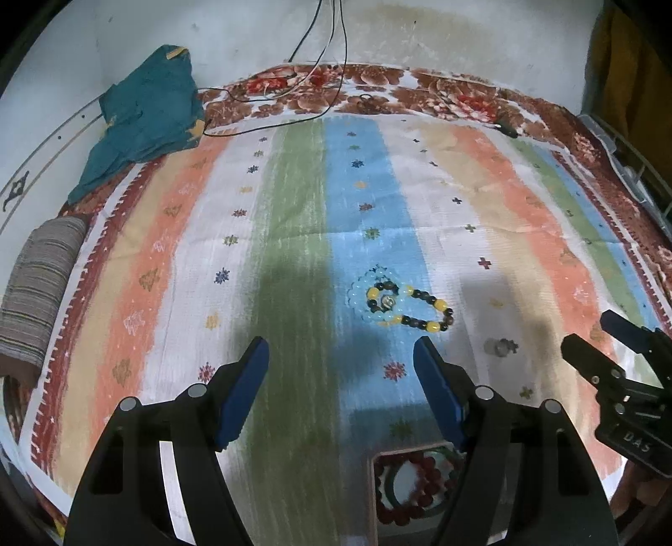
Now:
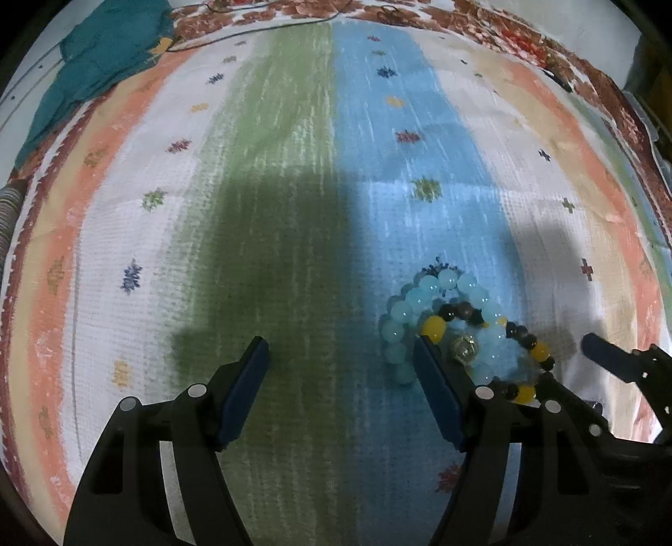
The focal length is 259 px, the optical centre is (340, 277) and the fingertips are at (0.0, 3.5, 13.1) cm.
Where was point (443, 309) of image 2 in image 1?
[377, 284]
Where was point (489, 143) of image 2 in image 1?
[415, 202]
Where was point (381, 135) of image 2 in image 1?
[351, 207]
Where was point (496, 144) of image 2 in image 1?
[420, 201]
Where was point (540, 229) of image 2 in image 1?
[443, 245]
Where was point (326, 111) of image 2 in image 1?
[321, 195]
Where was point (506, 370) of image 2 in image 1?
[417, 314]
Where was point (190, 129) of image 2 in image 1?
[243, 203]
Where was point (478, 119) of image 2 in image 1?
[412, 187]
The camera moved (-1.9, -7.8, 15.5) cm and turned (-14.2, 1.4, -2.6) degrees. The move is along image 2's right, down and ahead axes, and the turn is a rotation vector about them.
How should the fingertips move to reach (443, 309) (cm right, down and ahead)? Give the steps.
Match in image 1: (377, 284)
Lens distortion: small
With the camera's turn undone = (377, 284) rotated by (14.2, -1.4, 2.6) degrees = (372, 221)
Shift in y = 221 - 309 = -88 px
Pixels from centre = 221 - 277 = -56 px
Depth = (focal length × move down - pixels from centre × move ahead) / shift = (259 × (-7.8) - (-56) × 15.5) / (-88) = (-2020.2 - (-868)) / (-88) = -1152.2 / (-88) = 13.1 cm
Right of the camera ≈ 5.5 cm
Down from the camera ≈ 1.7 cm
Offset = (right, down, depth) - fingertips = (5.5, 1.7, 13.1) - (0.0, 3.5, 13.1) = (5.5, -1.8, 0.0) cm
Between the fingers? no
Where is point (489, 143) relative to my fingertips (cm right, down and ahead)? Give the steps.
Match in image 1: (415, 202)
Lens distortion: too large to triangulate
Depth ≈ 17.6 cm
Right of the camera ≈ 12.9 cm
Down from the camera ≈ -11.7 cm
Offset = (right, down, depth) - fingertips = (12.9, -11.7, 17.6) - (0.0, 3.5, 13.1) = (12.9, -15.2, 4.5) cm
Between the fingers? no
